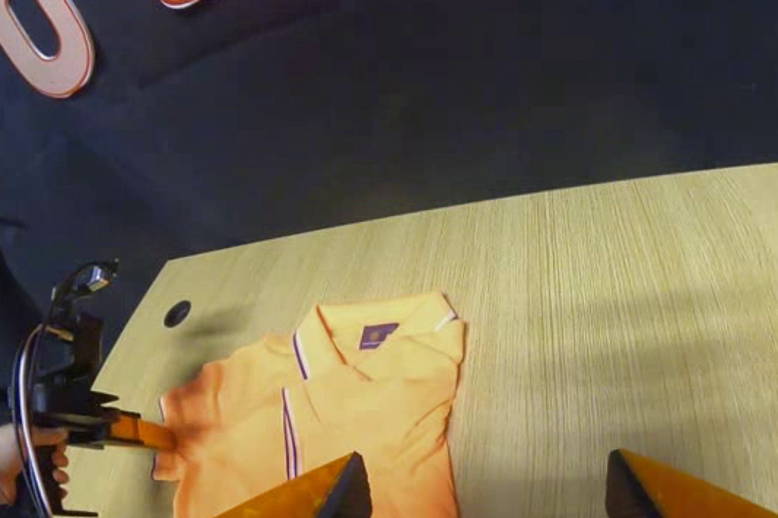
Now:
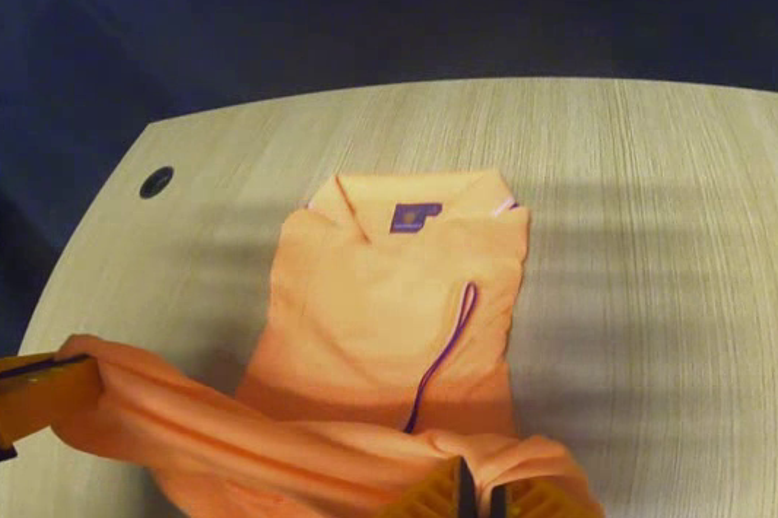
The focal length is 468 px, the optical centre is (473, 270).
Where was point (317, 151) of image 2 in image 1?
[305, 284]
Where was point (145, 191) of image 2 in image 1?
[168, 322]
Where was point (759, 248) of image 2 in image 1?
[668, 323]
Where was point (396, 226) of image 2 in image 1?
[364, 344]
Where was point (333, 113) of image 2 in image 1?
[316, 249]
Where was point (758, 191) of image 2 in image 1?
[669, 271]
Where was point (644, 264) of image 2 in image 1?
[561, 354]
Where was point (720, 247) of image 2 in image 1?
[630, 328]
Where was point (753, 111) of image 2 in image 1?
[670, 195]
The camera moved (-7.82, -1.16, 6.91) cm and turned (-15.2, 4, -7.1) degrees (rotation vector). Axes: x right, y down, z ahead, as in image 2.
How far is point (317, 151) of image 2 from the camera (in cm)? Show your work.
Match in image 1: (305, 284)
Lens distortion: too large to triangulate
Depth ≈ 45.4 cm
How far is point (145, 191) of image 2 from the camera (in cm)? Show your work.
Match in image 1: (168, 322)
Lens distortion: too large to triangulate
Depth ≈ 49.4 cm
